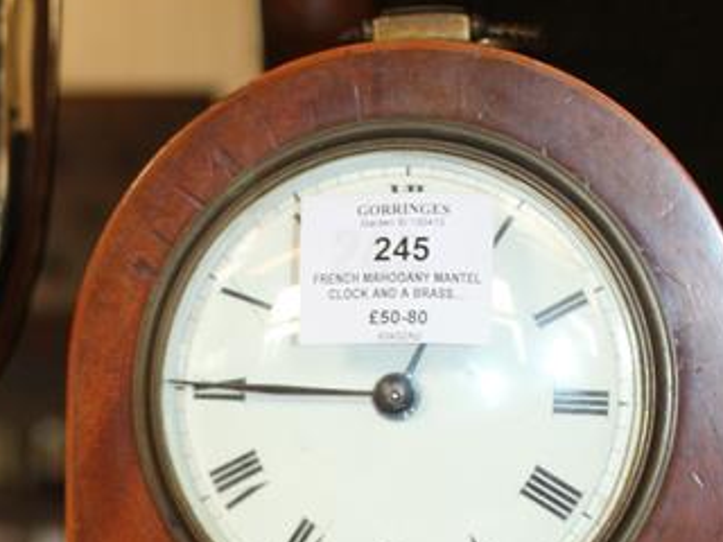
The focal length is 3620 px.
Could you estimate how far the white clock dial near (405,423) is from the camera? 0.841 metres
